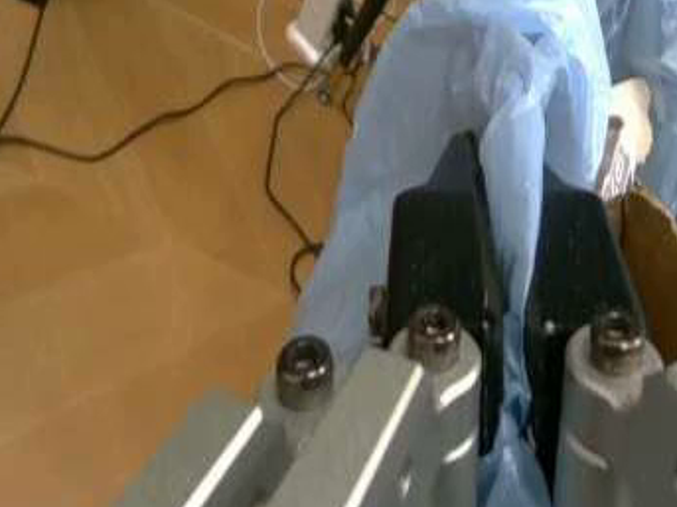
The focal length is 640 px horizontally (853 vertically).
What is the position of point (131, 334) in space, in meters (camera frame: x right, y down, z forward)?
(-0.290, 0.084, 0.984)

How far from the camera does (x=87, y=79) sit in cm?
114.2

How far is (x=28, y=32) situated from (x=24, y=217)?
28.5 cm

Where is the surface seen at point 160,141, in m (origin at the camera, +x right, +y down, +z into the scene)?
(-0.296, -0.147, 1.139)

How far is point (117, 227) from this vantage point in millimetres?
1048

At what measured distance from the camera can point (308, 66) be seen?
1342mm

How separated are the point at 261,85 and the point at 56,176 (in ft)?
1.292

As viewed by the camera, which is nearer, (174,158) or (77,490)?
(77,490)

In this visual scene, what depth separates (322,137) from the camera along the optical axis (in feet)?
4.183

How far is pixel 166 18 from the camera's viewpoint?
1263 mm

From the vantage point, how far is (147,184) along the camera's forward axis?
3.595 feet

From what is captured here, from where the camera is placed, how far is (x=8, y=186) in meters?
1.016

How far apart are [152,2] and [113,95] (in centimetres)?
20.1

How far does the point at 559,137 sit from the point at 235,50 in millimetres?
1222

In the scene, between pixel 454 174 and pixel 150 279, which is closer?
pixel 454 174

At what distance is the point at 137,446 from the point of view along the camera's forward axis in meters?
0.922

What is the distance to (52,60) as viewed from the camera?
3.716 feet

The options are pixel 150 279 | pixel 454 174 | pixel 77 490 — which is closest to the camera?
pixel 454 174

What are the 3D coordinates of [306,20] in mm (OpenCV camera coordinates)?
(-60, -363, 1320)

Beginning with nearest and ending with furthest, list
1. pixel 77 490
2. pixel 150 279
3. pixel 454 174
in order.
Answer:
1. pixel 454 174
2. pixel 77 490
3. pixel 150 279

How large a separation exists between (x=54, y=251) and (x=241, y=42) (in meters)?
0.490

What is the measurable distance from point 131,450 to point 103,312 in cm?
16.1
